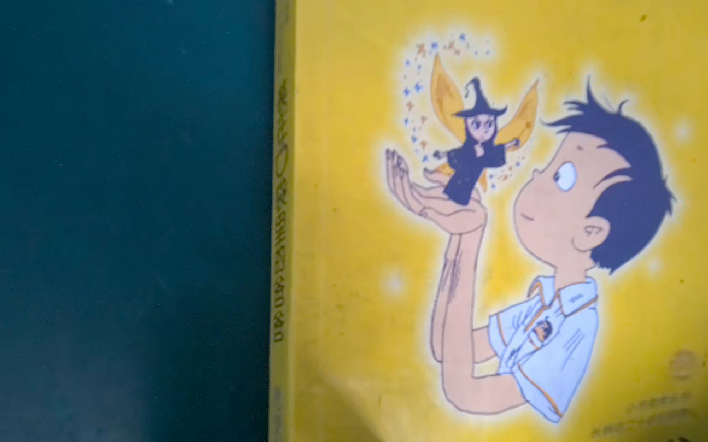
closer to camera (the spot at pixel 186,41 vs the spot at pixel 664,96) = The spot at pixel 186,41.
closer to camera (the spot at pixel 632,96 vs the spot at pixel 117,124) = The spot at pixel 117,124.
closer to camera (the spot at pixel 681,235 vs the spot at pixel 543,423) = The spot at pixel 543,423.
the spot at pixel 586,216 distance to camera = 12.2 cm.
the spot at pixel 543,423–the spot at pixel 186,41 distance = 14.3 cm.
